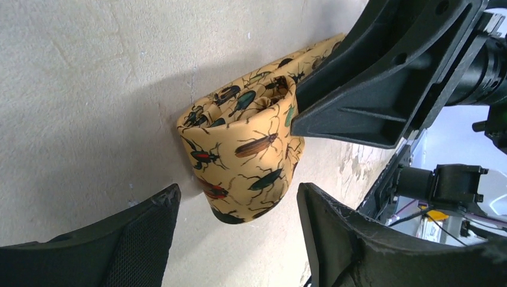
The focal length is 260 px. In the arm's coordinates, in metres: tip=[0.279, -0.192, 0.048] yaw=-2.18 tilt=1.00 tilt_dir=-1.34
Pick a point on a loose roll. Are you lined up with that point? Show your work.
Loose roll: at (244, 155)
Spot straight below the gripper: (241, 188)
Gap right in the image ~ -0.003 m
Gap up in the image ~ 0.021 m
Image right, in the arm's axes = (cos(yaw), sin(yaw)) = (cos(-2.18), sin(-2.18)) = (-0.572, -0.820)
Image up, in the arm's axes = (-sin(yaw), cos(yaw)) = (0.820, -0.572)
Move = gap right * image right + gap up * image up = -0.003 * (-0.572, -0.820) + 0.021 * (0.820, -0.572) = (0.019, -0.010) m
New position = tip + move = (0.279, -0.192) + (0.019, -0.010) = (0.298, -0.202) m
Distance to move = sqrt(0.019**2 + (-0.010)**2) = 0.021 m
Lined up (within 0.02 m)? 0.021 >= 0.02, so no
